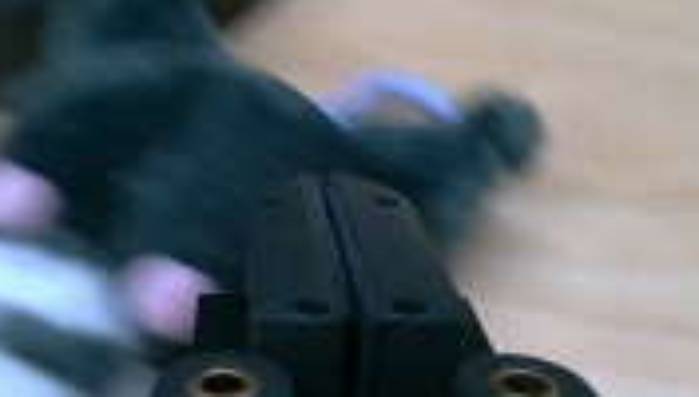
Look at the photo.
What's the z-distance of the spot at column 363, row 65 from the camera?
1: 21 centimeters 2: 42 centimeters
1
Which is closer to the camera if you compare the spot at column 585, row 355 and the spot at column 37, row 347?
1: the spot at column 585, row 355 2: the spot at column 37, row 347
2
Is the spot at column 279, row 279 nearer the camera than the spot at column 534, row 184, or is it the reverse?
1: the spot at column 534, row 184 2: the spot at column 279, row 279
2
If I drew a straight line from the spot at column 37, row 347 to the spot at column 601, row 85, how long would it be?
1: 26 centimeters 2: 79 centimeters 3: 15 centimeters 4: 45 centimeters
3
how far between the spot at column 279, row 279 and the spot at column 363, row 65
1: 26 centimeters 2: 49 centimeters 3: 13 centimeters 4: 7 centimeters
3
